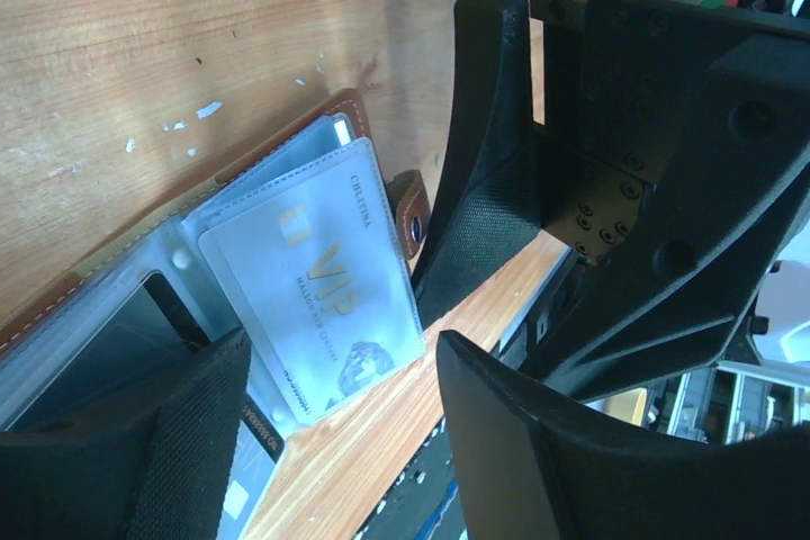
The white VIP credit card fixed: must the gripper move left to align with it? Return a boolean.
true
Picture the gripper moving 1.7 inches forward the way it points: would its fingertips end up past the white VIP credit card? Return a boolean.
true
